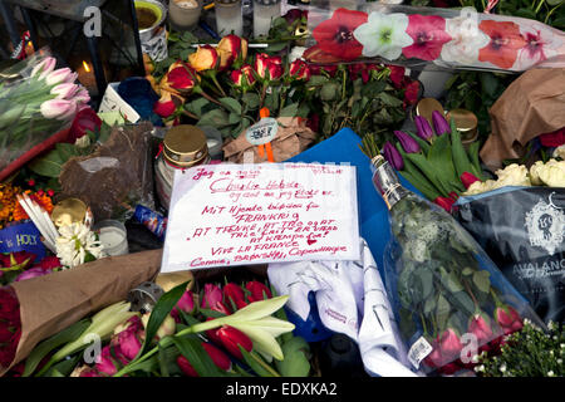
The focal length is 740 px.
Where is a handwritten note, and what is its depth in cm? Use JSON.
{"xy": [261, 216], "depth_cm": 114.4}
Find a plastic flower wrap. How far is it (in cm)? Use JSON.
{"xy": [443, 284], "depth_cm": 100.4}
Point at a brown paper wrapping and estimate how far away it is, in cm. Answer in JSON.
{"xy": [280, 143], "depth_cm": 132.5}
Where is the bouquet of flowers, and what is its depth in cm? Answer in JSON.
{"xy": [183, 338], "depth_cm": 92.1}
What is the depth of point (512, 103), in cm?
129.8
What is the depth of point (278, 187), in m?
1.179
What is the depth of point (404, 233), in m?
1.067
